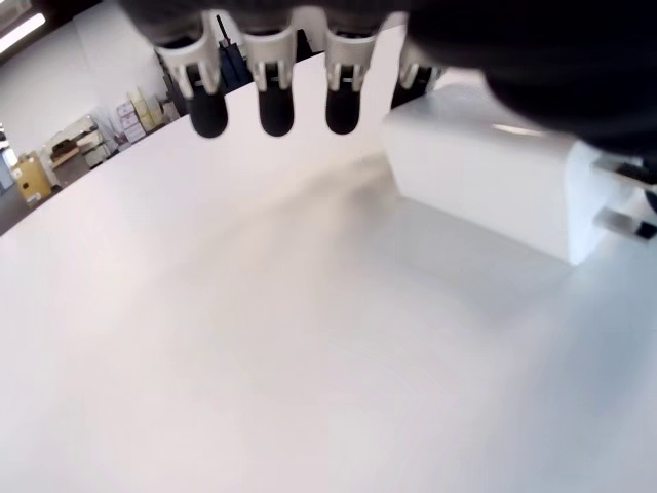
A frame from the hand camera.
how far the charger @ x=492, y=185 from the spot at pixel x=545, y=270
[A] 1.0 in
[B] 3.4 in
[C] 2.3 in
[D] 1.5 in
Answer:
[A] 1.0 in
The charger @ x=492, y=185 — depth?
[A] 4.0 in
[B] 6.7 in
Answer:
[A] 4.0 in
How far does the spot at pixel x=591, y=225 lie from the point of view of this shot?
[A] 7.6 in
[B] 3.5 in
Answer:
[B] 3.5 in
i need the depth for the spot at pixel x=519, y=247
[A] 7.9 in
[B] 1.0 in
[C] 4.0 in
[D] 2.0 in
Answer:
[C] 4.0 in
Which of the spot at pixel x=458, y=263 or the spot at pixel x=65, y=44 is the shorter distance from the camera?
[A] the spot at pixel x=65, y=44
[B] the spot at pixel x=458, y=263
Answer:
[B] the spot at pixel x=458, y=263
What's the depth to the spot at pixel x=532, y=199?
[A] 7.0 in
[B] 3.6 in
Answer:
[B] 3.6 in
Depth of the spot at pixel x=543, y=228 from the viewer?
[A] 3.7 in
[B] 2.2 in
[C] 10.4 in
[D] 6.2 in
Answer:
[A] 3.7 in
